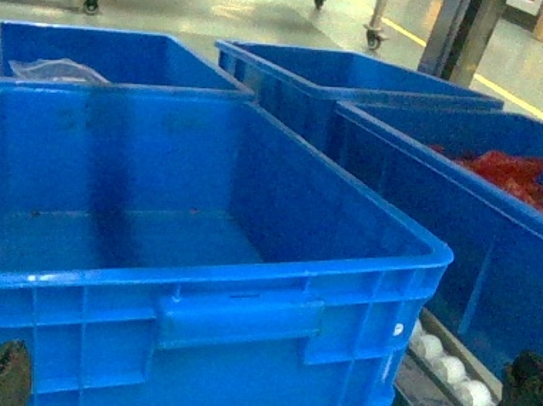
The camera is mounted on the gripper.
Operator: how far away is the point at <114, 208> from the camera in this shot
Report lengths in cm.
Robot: approximately 74.2 centimetres
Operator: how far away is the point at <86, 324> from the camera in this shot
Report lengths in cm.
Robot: approximately 31.3 centimetres
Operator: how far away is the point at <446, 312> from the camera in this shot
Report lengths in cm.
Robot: approximately 64.8 centimetres
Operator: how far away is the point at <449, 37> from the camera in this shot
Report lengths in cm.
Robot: approximately 114.1 centimetres
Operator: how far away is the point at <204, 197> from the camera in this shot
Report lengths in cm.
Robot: approximately 78.4 centimetres
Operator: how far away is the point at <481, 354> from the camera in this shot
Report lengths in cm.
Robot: approximately 60.2 centimetres
